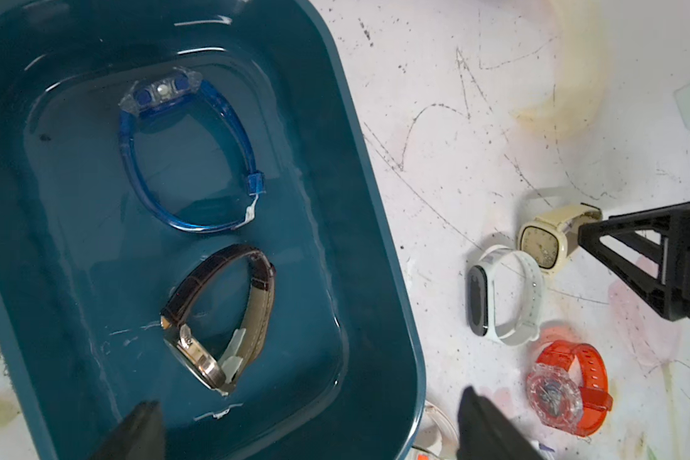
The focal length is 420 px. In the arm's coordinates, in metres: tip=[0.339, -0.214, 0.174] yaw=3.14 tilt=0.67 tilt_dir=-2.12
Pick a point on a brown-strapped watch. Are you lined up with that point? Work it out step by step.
Brown-strapped watch: at (198, 357)
Where the gripper would land if lowered vertically: (207, 306)
Error right in the image ≈ -0.009 m
Error up in the image ≈ -0.018 m
Image right, in the arm's axes = (cos(yaw), sin(yaw)) = (cos(3.14), sin(3.14)) = (-1.000, 0.002)
Image up, in the arm's axes = (-sin(yaw), cos(yaw)) = (-0.002, -1.000)
Move = error right × image right + error up × image up = -0.009 × (-1.000, 0.002) + (-0.018) × (-0.002, -1.000) = (0.009, 0.018) m
New position = tip + move = (0.339, -0.214) + (0.009, 0.018) = (0.348, -0.196) m
Length of the move = √(0.009² + 0.018²) = 0.02012 m
Lined up (within 0.02 m)? 0.02012 ≥ 0.02, so no
